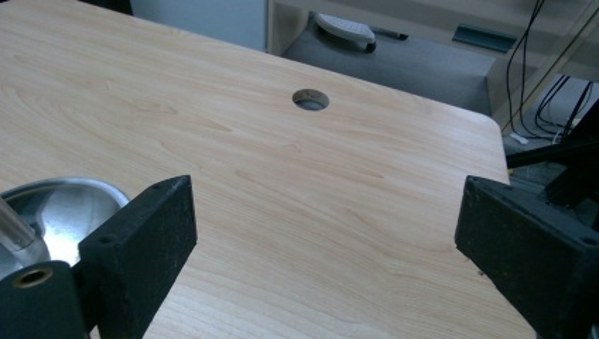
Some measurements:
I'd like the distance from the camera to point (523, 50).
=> ~115.2 cm.
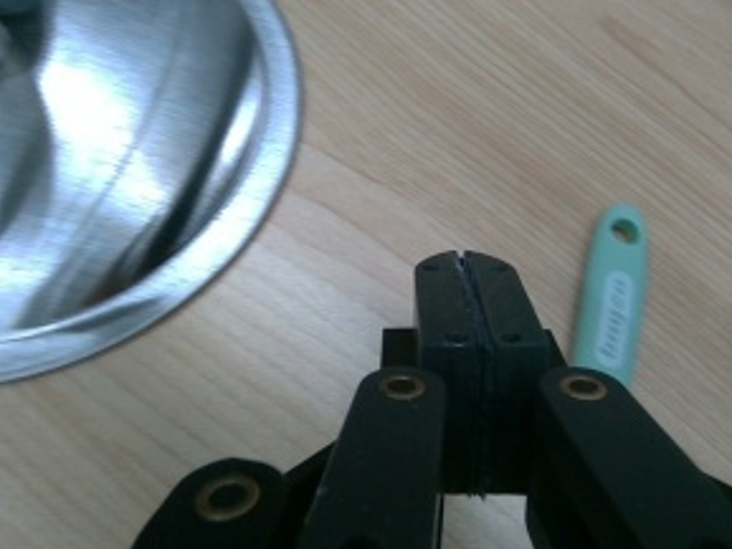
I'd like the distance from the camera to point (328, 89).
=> ~15.4 cm.
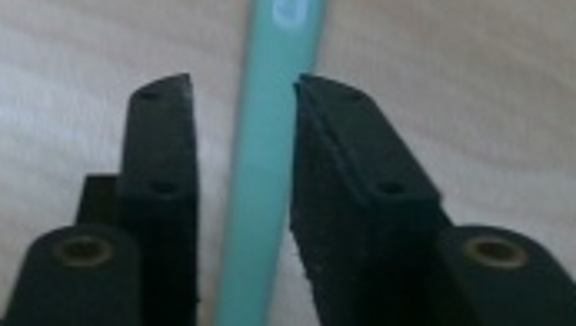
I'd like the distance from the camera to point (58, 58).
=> ~14.5 cm.
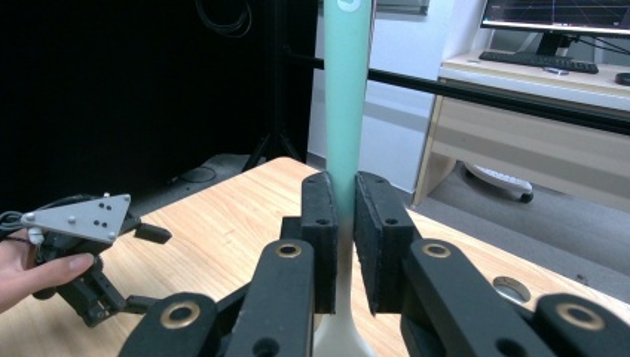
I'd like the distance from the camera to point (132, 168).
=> ~139.4 cm.
